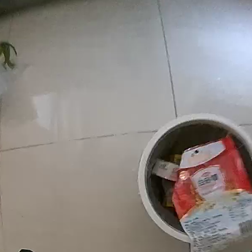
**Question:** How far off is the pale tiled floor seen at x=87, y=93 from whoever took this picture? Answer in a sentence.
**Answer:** The distance from the camera to the pale tiled floor seen at x=87, y=93 comes out to 78 cm.

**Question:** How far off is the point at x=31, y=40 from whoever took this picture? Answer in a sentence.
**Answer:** The distance from the camera to the point at x=31, y=40 comes out to 87 cm.

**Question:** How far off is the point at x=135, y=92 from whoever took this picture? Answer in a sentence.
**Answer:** The distance from the camera to the point at x=135, y=92 comes out to 76 cm.

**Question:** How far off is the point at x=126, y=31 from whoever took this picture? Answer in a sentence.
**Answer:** The distance from the camera to the point at x=126, y=31 comes out to 83 cm.

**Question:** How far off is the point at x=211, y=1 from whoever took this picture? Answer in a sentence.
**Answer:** The distance from the camera to the point at x=211, y=1 comes out to 83 cm.

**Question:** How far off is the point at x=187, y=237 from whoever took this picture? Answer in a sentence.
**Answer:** The distance from the camera to the point at x=187, y=237 comes out to 41 cm.

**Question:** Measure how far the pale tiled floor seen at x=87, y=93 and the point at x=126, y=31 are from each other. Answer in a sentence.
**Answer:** The Euclidean distance from the pale tiled floor seen at x=87, y=93 to the point at x=126, y=31 measures 26 cm.

